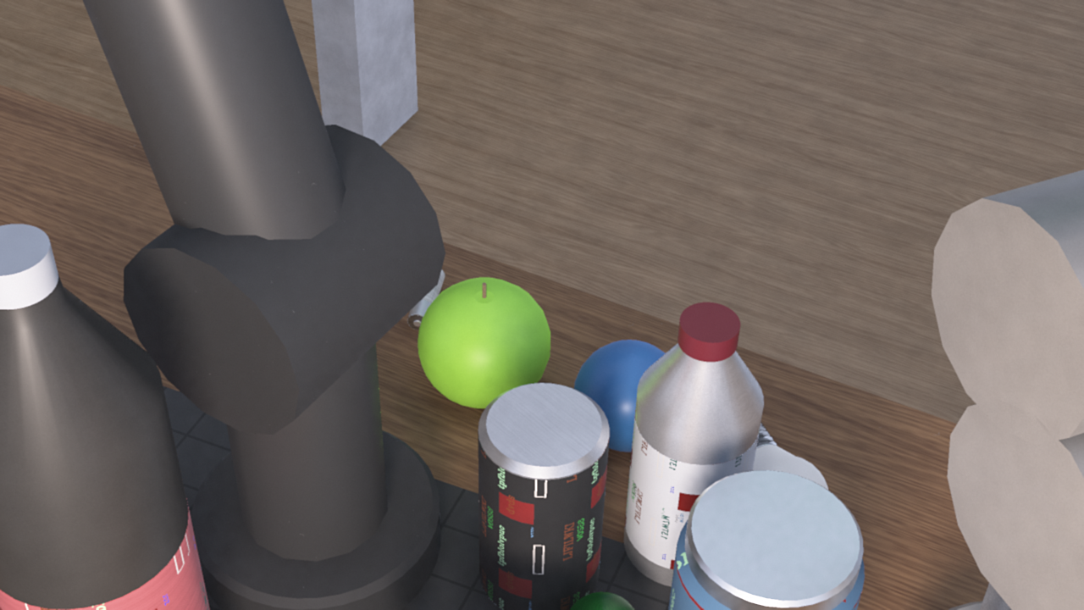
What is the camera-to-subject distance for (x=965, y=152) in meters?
2.403

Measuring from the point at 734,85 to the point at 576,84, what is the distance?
0.892ft

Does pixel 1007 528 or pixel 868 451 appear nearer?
pixel 1007 528

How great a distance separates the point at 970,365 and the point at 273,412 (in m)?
0.305

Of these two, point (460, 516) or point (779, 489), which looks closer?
point (779, 489)

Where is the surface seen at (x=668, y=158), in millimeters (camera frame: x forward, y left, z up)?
(2371, -203, 234)

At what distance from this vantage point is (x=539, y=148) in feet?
7.820

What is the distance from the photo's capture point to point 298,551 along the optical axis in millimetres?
778

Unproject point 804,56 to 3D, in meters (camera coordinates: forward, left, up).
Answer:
(2.609, -0.464, 0.439)

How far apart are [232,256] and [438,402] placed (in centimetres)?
30.6

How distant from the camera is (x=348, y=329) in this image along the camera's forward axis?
668 millimetres

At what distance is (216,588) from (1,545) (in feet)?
0.683

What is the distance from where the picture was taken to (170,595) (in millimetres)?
640

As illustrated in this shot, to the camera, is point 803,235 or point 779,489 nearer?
point 779,489

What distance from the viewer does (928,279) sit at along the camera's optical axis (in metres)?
2.162

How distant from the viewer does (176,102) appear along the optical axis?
61.1 cm

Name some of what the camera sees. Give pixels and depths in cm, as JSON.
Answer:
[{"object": "can", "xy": [541, 496], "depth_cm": 72.8}]

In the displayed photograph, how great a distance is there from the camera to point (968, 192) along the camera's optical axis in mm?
2321
